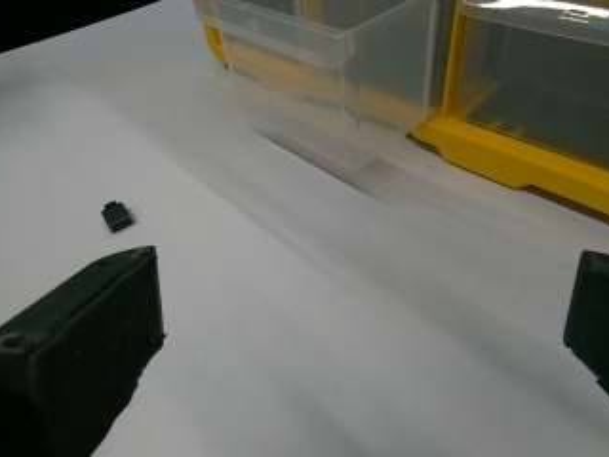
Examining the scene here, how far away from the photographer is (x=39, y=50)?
52.1cm

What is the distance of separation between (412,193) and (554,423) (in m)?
0.142

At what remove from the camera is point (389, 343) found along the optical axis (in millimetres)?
185

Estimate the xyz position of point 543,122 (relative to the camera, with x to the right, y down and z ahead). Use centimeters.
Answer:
(13.5, -6.0, 22.7)

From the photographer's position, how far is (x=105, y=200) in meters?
0.286

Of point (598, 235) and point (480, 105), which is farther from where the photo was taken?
point (480, 105)

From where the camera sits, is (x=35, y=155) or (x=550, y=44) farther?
(x=35, y=155)

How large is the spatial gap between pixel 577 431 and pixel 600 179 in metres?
0.131

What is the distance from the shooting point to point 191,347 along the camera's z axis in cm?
19.7

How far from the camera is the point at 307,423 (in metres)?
0.166

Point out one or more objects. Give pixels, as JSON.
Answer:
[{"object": "pulled-out clear drawer", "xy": [328, 58]}]

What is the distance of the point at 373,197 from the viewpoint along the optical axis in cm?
25.5

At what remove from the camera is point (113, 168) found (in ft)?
1.028

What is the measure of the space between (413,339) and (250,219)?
12.1cm

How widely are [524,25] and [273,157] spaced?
171mm

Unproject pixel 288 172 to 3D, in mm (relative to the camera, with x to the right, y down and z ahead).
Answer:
(-11, -38, 283)

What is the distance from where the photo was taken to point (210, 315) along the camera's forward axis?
0.209 metres

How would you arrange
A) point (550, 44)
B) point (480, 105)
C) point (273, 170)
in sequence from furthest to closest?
point (273, 170) > point (480, 105) > point (550, 44)
